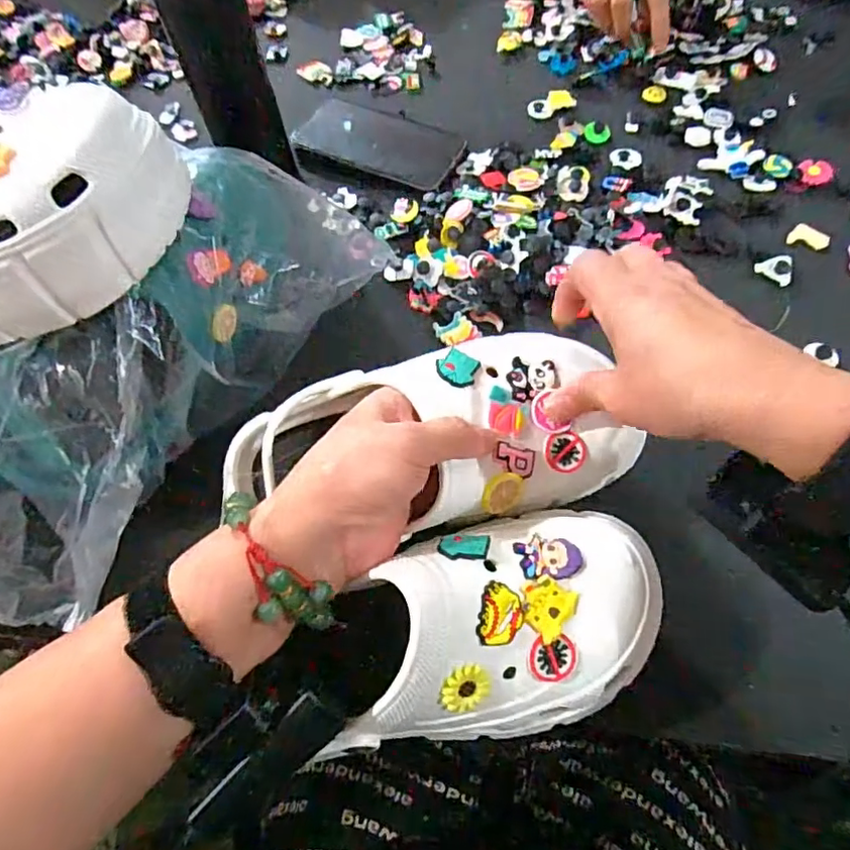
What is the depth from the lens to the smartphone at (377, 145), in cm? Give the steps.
Opposite edges: (299, 126), (456, 165)
True span parallel to the image plane ≈ 15.4 cm
Span in pixels = √((456 - 299)² + (165 - 126)²) = 162 px
Focal length ≈ 580 px
Distance = focal length · true span / span in pixels = 580 · 15.4 / 162 = 55.1 cm
